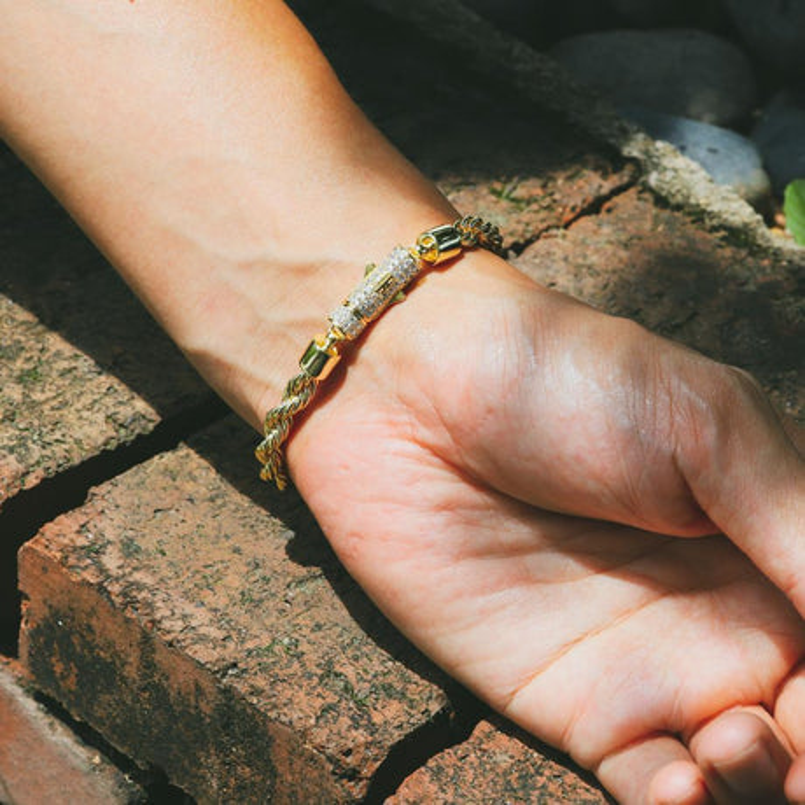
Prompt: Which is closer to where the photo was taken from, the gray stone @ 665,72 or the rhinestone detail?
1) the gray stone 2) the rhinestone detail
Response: 2

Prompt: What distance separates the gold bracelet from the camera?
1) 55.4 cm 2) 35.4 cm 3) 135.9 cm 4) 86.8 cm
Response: 2

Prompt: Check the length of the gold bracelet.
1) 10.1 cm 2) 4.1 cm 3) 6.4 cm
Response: 3

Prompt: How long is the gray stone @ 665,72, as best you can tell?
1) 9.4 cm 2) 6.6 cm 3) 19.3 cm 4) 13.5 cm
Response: 2

